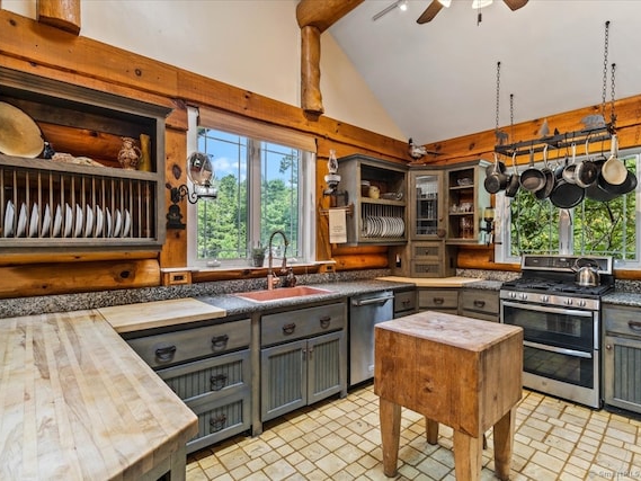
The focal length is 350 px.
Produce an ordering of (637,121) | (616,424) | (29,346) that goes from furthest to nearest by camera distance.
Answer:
1. (637,121)
2. (616,424)
3. (29,346)

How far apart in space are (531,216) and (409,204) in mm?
1291

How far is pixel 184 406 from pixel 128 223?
151 cm

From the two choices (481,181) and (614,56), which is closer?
(614,56)

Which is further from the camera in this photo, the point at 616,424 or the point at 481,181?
the point at 481,181

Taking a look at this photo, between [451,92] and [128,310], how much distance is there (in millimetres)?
3576

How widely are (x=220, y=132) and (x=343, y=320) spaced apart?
1.84 m

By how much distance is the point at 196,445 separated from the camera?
2.07m

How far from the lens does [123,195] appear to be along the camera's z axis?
2150 millimetres

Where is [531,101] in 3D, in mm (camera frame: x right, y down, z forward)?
(2091, -1374, 3390)

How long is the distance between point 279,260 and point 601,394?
2.80 m

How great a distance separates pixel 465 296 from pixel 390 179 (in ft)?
5.11

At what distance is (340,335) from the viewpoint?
281 cm

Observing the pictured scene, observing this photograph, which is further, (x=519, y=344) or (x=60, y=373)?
(x=519, y=344)

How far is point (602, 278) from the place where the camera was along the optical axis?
3035 mm

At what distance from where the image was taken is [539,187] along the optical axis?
2949 millimetres

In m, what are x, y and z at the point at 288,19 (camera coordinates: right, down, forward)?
(-0.29, -2.06, 3.24)

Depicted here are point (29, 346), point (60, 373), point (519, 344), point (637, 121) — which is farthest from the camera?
point (637, 121)

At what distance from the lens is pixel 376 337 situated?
76.4 inches

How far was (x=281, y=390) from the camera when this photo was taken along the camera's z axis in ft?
8.03

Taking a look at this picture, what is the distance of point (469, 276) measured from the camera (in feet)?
13.0

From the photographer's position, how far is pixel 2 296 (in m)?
1.98

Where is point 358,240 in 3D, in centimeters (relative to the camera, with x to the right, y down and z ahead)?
(38, 0, 338)
